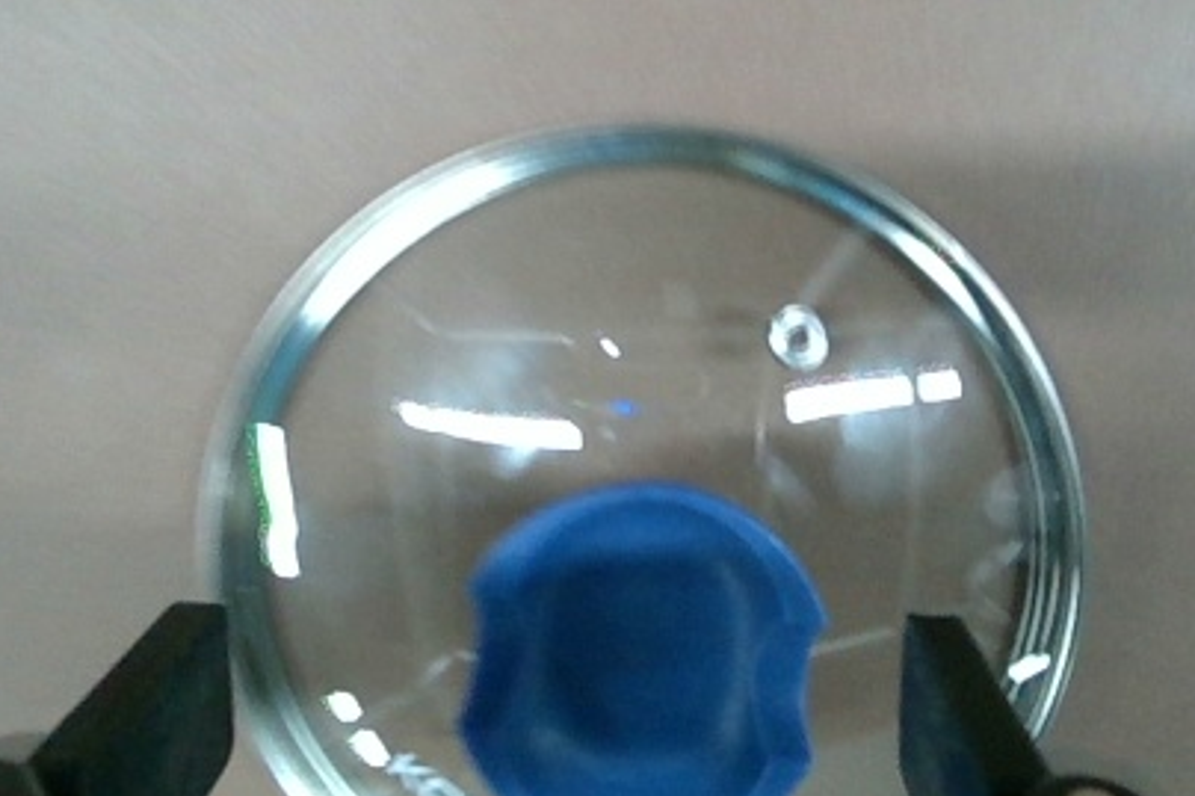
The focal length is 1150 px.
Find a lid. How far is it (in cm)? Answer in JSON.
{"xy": [607, 442], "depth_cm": 23.0}
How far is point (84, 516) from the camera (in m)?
0.232
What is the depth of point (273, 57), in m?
0.224
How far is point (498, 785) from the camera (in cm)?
17.5
